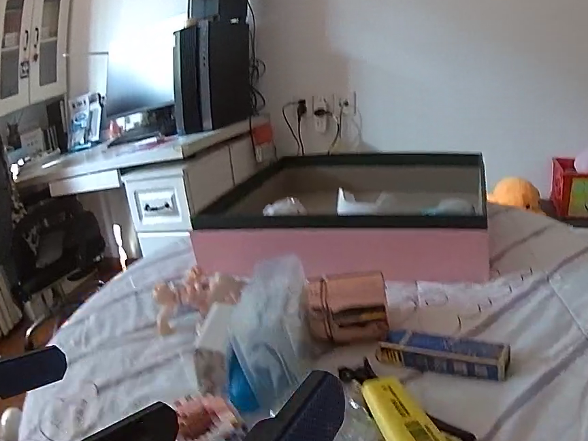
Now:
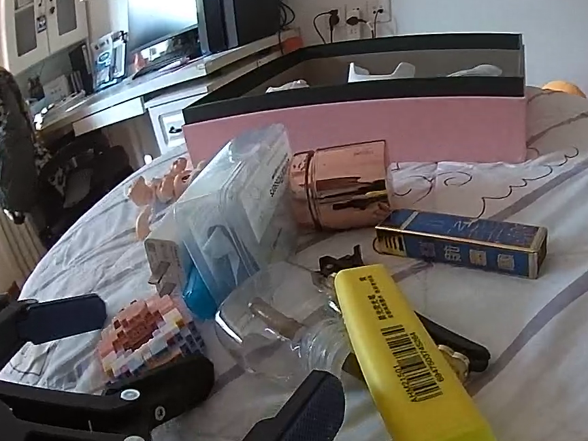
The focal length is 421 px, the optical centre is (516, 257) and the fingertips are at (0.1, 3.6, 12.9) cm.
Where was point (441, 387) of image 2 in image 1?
out of view
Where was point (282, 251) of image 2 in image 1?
[307, 361]
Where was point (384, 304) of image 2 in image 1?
[403, 407]
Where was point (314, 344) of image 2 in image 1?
[353, 435]
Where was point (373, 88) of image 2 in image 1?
[362, 220]
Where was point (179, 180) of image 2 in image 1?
[200, 288]
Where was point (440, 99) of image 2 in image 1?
[418, 231]
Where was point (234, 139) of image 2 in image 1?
[258, 264]
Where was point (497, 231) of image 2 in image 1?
[473, 348]
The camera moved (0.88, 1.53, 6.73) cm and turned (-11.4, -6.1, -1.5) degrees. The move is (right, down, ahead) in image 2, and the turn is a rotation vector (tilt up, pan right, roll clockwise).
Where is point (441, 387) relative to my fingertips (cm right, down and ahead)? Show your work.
Same point in image 1: out of view, so can't triangulate
Depth by eye ≈ 11.1 cm
Right of the camera ≈ -2.1 cm
Down from the camera ≈ 3.6 cm
From the fingertips = (right, down, depth) - fingertips = (-2.1, 3.6, 11.1) - (0.1, 3.6, 12.9) = (-2.2, 0.0, -1.8) cm
Between the fingers? maybe
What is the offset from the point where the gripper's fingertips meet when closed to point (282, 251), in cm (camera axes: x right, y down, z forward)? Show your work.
Same point in image 1: (307, 361)
Lens distortion: significant, but it mostly cancels in the depth
Without the rotation = (307, 361) rotated by (11.4, 6.1, 1.5) degrees = (364, 268)
Parallax in x = 364 - 282 = 82 px
Pixels from centre = 364 - 516 = -152 px
Depth = (focal length * move right - pixels from centre * move ahead) / parallax = (421 * 0.88 - (-152) * 6.73) / 82 = (370.48 - (-1022.96)) / 82 = 1393.44 / 82 = 17.0 cm
Right of the camera ≈ -10.7 cm
Down from the camera ≈ -0.3 cm
From the fingertips = (right, down, depth) - fingertips = (-10.7, -0.3, 17.0) - (0.1, 3.6, 12.9) = (-10.8, -3.9, 4.1) cm
Between the fingers? no
